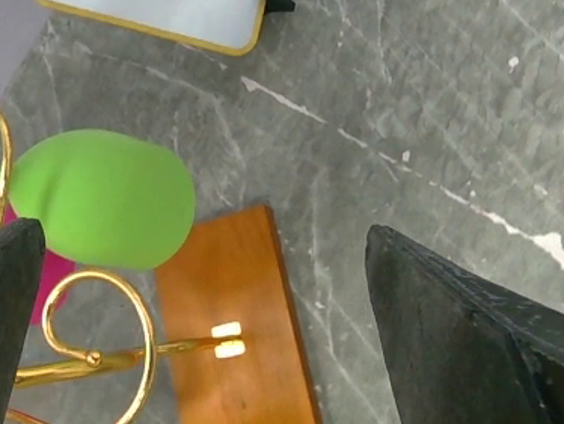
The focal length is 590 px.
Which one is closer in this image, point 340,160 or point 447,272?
point 447,272

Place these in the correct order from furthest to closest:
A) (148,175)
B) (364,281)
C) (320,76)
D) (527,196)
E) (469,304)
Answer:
1. (320,76)
2. (364,281)
3. (527,196)
4. (148,175)
5. (469,304)

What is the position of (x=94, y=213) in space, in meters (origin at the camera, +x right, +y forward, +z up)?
(-0.097, 0.299, -0.001)

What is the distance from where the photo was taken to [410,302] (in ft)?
0.396

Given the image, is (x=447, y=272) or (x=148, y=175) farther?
(x=148, y=175)

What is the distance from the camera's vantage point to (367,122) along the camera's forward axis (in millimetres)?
521

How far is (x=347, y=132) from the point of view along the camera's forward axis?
20.70 inches

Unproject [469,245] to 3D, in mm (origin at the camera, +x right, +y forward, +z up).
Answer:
(144, 483, -25)

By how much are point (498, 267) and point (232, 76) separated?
28.9 cm

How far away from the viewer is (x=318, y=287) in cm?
51.6

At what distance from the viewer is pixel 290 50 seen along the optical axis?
1.817 ft

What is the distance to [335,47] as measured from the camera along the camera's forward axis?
53.9 cm

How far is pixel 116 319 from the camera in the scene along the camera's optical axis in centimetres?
57.7

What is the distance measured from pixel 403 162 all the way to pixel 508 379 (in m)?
0.431

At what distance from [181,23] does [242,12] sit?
5.7 centimetres

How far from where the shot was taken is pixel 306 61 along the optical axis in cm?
54.6

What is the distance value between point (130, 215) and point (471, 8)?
0.351 meters

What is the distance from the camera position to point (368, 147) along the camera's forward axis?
518 millimetres

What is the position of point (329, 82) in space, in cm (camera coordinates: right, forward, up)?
(4.2, 53.7, 11.8)

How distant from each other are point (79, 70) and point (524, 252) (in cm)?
47.9

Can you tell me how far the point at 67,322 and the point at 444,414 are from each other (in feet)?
1.810

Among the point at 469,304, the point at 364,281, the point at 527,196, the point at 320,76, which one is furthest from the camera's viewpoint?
the point at 320,76

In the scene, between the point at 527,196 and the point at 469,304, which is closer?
the point at 469,304
